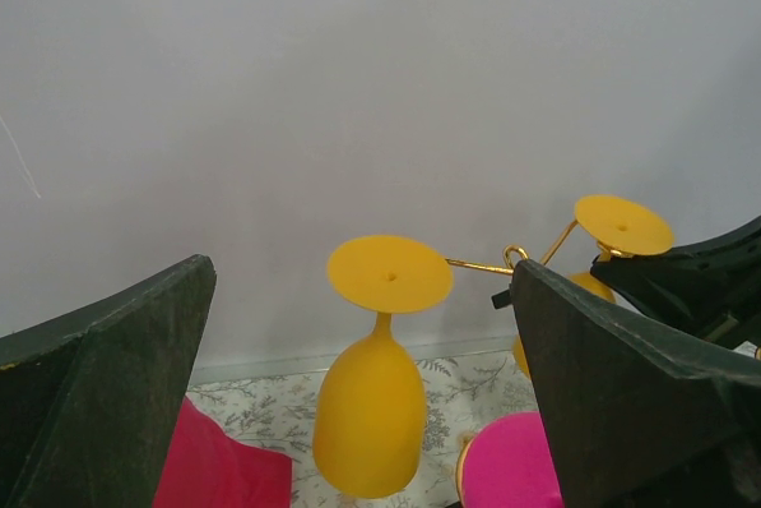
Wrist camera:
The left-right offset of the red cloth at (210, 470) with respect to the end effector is thirteen centimetres left.
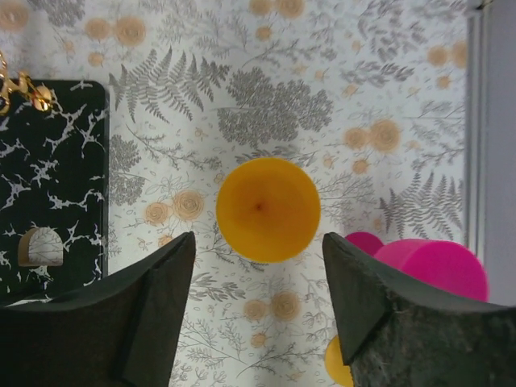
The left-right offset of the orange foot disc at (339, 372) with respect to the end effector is ten centimetres right.
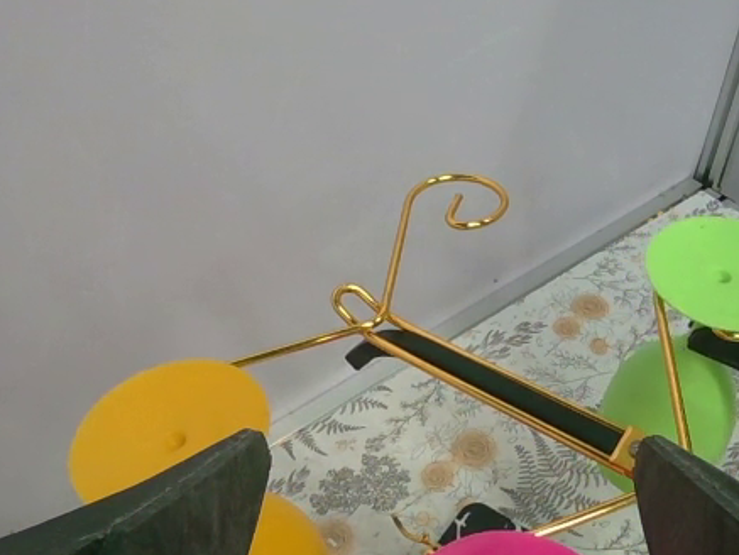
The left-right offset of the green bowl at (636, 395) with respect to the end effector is ten centimetres right.
